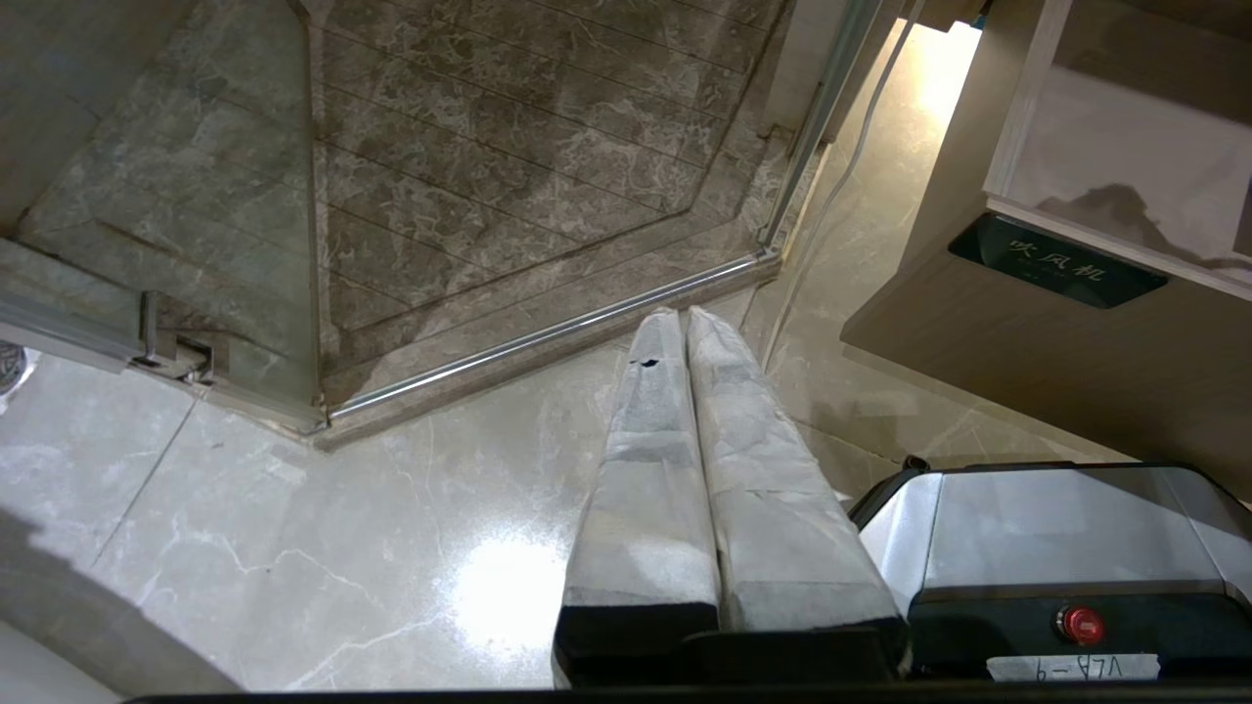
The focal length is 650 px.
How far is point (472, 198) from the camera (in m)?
0.78
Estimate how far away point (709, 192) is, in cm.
79.2
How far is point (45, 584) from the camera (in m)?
0.68
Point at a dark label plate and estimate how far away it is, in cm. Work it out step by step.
Pixel: (1056, 264)
Edge pixels: (963, 229), (1141, 295)
Size in the image = √((1141 − 963)² + (295 − 229)²) = 190 px
Physical size ≈ 9.4 cm
Depth = focal length × physical size / size in the image = 650 × 9.4 / 190 = 32.2 cm
